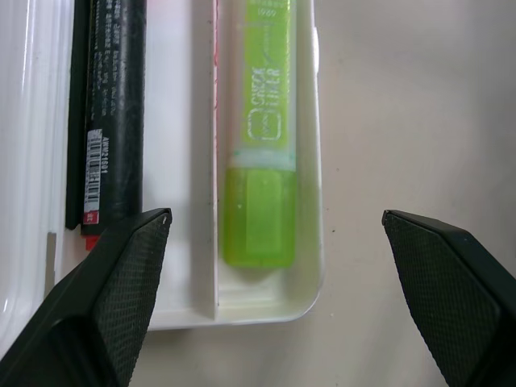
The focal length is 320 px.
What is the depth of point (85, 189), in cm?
11.2
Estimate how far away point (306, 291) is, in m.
0.12
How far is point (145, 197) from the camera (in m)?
0.12
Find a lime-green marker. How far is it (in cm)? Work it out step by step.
Position in the image: (260, 173)
Endpoints: (230, 133), (295, 134)
Apparent size = √((295 - 230)² + (134 - 133)²) = 65 px
Real size ≈ 2.5 cm
Depth = focal length × real size / apparent size = 320 × 2.5 / 65 = 12.3 cm
